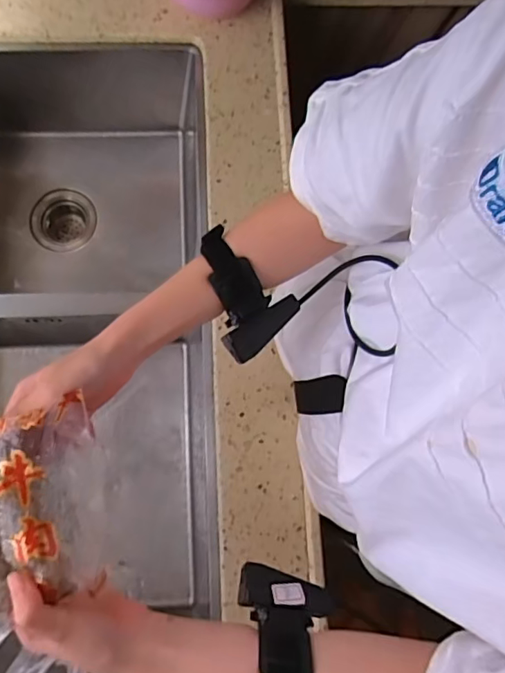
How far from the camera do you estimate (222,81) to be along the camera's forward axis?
655 mm

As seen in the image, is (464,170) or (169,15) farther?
(169,15)

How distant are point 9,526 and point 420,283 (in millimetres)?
298

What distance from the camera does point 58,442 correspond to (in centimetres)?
35.1

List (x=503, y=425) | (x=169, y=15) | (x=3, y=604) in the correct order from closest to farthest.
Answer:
(x=503, y=425) → (x=3, y=604) → (x=169, y=15)

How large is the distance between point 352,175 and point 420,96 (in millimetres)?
71

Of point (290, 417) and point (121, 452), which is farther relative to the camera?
point (121, 452)

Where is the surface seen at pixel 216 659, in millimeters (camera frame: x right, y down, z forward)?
(-28, 216, 365)

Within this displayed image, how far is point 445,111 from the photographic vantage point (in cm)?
25.5

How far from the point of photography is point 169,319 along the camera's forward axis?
400 millimetres

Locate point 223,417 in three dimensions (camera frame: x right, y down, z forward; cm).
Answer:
(-3.8, 9.0, 59.3)

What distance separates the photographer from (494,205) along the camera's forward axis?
0.237m

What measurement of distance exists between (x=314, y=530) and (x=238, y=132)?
1.591 feet

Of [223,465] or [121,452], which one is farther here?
[121,452]

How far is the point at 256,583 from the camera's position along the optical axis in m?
0.425

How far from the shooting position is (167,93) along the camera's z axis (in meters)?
0.763

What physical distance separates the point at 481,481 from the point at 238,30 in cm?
64.2

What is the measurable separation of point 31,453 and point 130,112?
2.175ft

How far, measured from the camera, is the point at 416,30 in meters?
0.851

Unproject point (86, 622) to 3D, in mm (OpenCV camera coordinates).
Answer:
(-114, 190, 347)

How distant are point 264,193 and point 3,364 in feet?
1.587

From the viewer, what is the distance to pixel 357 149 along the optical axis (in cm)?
32.3

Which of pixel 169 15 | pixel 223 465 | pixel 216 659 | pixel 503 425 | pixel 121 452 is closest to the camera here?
pixel 503 425
